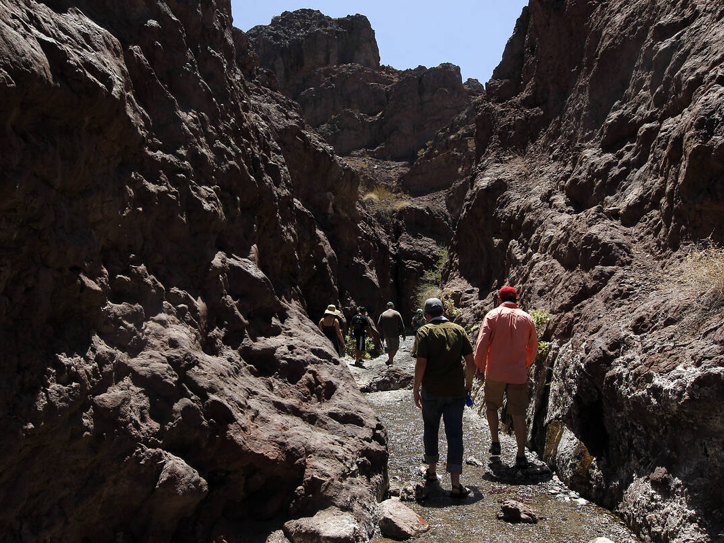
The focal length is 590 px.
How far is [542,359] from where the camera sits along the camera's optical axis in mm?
7672

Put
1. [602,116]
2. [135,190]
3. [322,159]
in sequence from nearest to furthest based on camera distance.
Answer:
1. [135,190]
2. [602,116]
3. [322,159]

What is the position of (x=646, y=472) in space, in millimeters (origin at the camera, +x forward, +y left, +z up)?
(4497, -2154, -1524)

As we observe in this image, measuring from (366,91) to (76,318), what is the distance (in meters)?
51.0

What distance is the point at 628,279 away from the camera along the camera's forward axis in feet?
21.5

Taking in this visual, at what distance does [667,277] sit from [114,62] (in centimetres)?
548

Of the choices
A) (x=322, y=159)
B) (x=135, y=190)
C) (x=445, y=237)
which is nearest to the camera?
(x=135, y=190)

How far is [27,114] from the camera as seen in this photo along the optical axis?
3399 mm

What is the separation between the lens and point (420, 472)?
19.8 feet

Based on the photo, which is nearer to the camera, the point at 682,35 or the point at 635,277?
the point at 635,277

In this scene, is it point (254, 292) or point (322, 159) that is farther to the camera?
point (322, 159)

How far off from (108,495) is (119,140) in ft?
8.39

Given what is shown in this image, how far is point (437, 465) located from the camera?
631cm

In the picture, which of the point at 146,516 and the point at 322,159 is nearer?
the point at 146,516

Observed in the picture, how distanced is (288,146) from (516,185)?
6.15 m

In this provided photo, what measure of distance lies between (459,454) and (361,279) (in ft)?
46.9

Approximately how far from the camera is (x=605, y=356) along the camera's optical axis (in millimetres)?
5511

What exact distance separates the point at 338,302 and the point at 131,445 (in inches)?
470

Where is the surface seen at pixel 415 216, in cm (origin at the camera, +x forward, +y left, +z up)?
(3043, -276, 286)

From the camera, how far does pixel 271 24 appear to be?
193ft

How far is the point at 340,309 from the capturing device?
655 inches

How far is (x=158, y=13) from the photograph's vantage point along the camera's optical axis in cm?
631

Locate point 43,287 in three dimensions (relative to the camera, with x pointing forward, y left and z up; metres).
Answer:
(3.39, 1.85, -0.09)
